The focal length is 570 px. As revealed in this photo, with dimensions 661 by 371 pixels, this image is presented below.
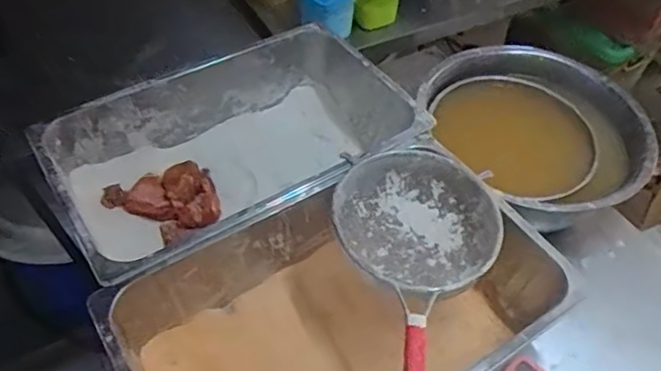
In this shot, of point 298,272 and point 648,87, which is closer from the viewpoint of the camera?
point 298,272

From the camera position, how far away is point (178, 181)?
0.895m

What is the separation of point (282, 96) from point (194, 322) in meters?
0.466

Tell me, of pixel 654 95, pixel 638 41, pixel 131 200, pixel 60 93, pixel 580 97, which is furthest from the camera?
pixel 654 95

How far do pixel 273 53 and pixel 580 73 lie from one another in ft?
1.742

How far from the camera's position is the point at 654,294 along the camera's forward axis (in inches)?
34.45

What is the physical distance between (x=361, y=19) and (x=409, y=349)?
2.638 feet

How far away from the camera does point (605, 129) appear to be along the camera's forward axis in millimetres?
950

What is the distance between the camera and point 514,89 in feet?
3.284

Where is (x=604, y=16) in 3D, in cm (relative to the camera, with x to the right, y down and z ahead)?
(89.0, -55.0, 186.2)

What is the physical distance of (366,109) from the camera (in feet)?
3.393

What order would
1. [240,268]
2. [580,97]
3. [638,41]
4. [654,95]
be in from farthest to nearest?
[654,95], [638,41], [580,97], [240,268]

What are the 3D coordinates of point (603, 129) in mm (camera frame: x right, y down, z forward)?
(454, -94, 952)

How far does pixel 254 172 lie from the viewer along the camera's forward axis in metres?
0.992

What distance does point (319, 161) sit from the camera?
99.9 cm

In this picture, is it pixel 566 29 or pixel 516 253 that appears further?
pixel 566 29

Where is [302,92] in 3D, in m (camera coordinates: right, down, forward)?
(-0.054, -0.177, 1.089)

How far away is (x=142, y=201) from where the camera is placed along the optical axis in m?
0.877

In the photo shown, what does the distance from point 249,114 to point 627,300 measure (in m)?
0.699

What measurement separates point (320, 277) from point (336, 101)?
368mm

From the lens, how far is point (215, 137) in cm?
101.3

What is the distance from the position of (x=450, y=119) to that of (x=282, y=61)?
0.315 m

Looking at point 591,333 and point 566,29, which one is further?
point 566,29
